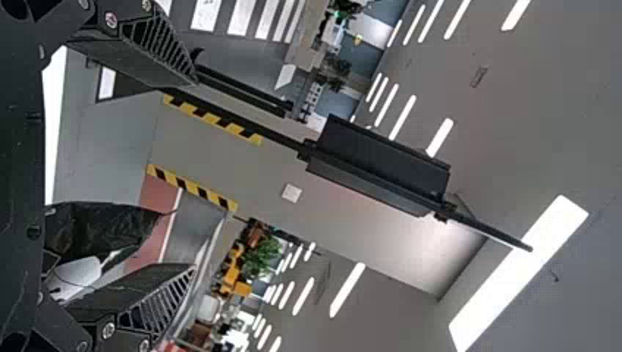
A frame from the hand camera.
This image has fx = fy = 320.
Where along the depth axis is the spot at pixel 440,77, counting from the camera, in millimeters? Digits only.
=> 5199
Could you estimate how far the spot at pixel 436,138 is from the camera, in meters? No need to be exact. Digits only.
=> 4.29
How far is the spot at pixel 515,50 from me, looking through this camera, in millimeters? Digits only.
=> 3235
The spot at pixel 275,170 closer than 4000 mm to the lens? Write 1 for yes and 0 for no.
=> 1
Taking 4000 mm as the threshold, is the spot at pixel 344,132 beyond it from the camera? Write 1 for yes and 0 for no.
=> 0
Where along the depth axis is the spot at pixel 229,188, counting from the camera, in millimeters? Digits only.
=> 2470
